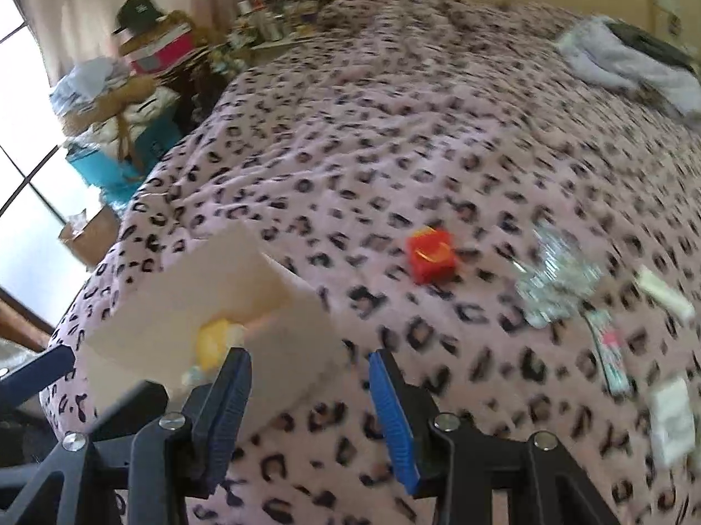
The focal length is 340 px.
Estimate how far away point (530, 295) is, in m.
0.313
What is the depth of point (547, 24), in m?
0.720
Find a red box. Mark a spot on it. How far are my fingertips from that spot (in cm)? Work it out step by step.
Where the fingertips would meet: at (311, 360), depth: about 12.9 cm
Red box: at (431, 253), depth: about 37.5 cm
Ahead = object depth - fingertip depth = 37.5 - 12.9 = 24.6 cm
Right of the fingertips: about 13.9 cm
Down from the fingertips: about -5.1 cm
Distance = sqrt(ahead^2 + right^2 + down^2) = sqrt(24.6^2 + 13.9^2 + (-5.1)^2) = 28.7 cm
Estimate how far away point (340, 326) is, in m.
0.391
